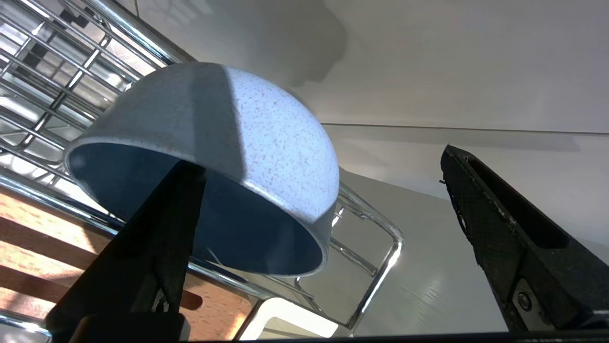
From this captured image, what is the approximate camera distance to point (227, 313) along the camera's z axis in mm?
177

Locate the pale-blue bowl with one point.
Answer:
[247,138]
